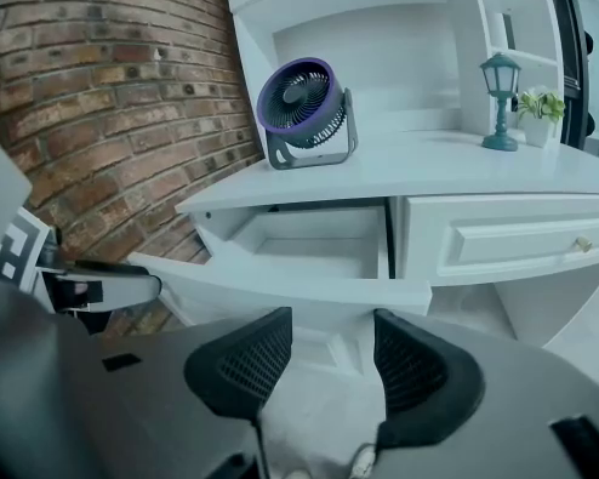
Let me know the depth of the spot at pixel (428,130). The spot at pixel (428,130) appears at a camera distance of 496 millimeters.
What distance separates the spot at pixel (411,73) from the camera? The camera is separated from the spot at pixel (411,73) by 456 millimeters.
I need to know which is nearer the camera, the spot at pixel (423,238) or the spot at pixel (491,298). Out of the spot at pixel (423,238) and the spot at pixel (491,298), closest to the camera is the spot at pixel (423,238).
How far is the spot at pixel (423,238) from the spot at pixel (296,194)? The direct distance between the spot at pixel (423,238) and the spot at pixel (296,194) works out to 164 millimeters.
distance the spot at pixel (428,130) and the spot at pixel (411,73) The segment joining the spot at pixel (428,130) and the spot at pixel (411,73) has a length of 253 millimeters.
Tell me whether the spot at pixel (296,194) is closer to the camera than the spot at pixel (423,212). no
